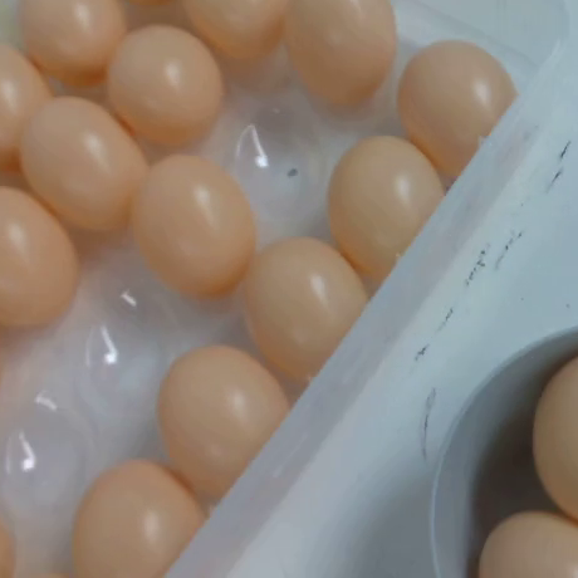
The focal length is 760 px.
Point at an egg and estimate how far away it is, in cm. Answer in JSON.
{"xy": [342, 21], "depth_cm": 26.9}
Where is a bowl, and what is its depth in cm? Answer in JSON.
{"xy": [486, 480], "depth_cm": 25.4}
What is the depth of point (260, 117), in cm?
31.0
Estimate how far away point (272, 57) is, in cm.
31.1
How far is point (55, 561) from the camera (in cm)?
26.8
